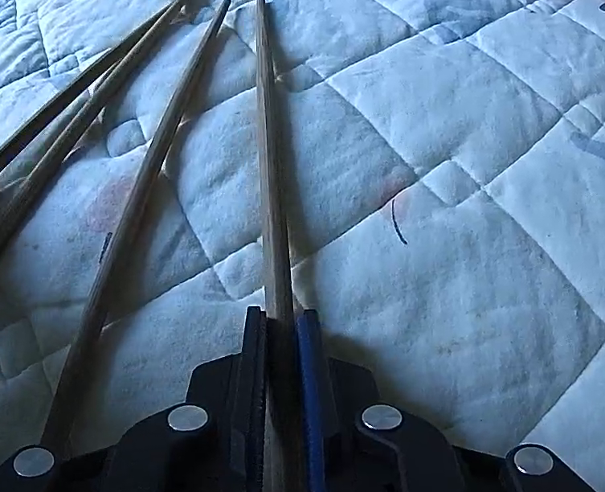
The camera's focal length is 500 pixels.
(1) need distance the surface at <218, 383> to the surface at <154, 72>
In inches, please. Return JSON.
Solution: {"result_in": 6.3}
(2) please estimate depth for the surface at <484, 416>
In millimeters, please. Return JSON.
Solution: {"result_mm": 117}
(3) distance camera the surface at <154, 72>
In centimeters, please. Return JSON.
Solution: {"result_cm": 20.5}
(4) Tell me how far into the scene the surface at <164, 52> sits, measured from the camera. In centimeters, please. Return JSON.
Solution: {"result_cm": 21.3}
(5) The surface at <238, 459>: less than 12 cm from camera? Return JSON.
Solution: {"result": true}
